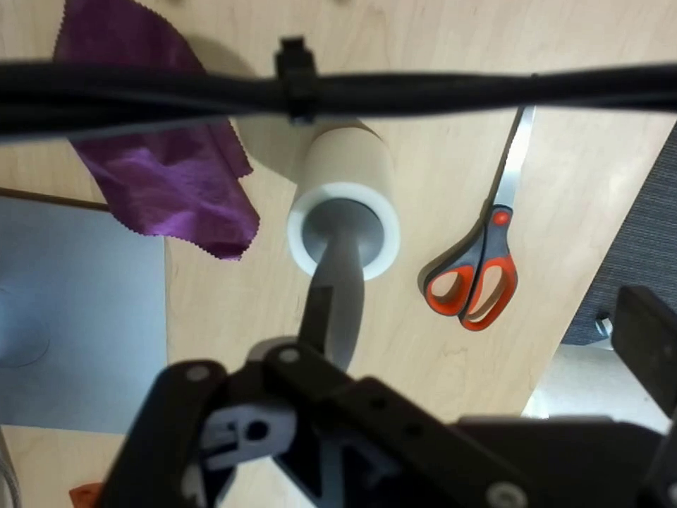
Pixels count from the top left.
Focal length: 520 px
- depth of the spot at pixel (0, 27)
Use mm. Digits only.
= 351
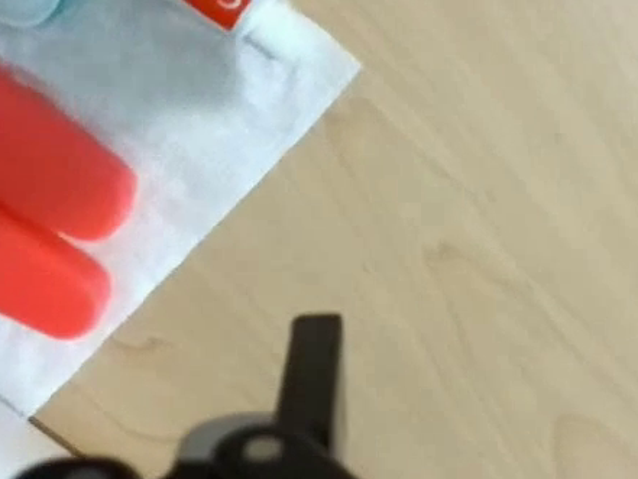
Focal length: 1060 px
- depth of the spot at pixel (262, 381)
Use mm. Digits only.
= 441
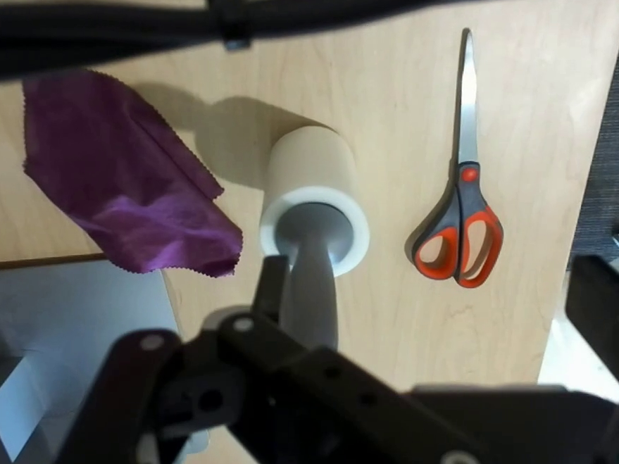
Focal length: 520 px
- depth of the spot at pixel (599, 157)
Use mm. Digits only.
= 1215
